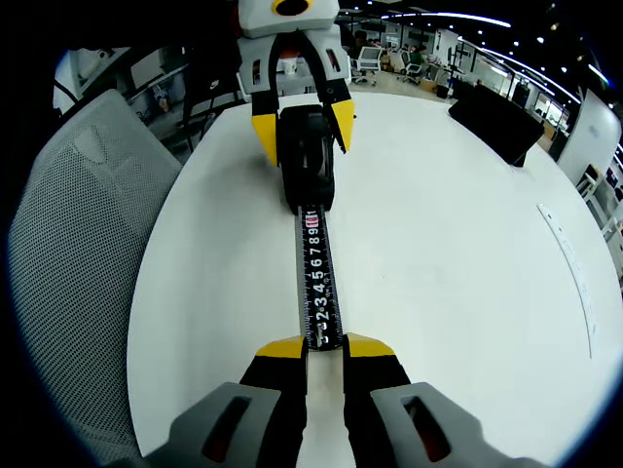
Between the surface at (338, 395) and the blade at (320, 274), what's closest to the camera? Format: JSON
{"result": "surface at (338, 395)"}
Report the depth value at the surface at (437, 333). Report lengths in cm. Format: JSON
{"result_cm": 12.3}
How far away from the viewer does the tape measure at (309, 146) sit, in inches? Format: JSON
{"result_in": 5.8}
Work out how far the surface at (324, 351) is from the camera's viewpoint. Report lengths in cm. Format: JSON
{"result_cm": 12.4}
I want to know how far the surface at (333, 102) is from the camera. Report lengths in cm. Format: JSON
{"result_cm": 14.9}
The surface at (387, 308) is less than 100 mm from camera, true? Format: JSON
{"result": false}
